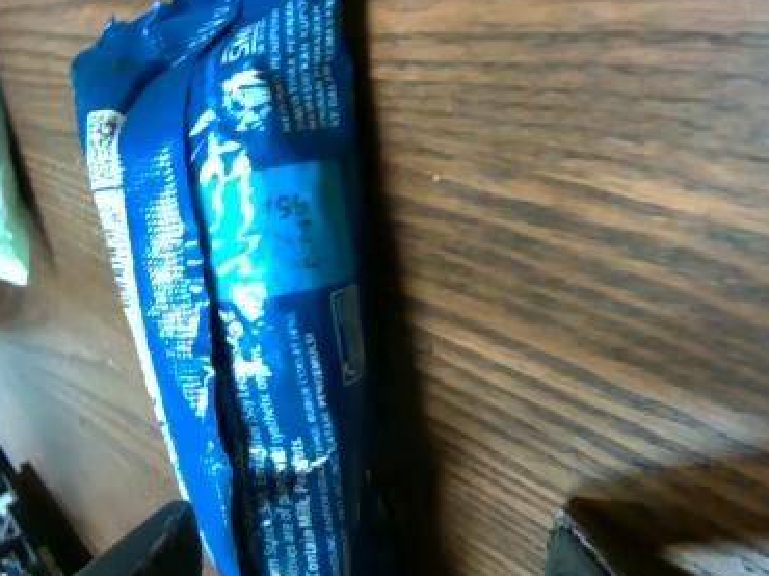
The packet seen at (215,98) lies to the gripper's left.
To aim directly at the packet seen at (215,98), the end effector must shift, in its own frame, up.
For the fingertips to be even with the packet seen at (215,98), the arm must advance 1.9cm.
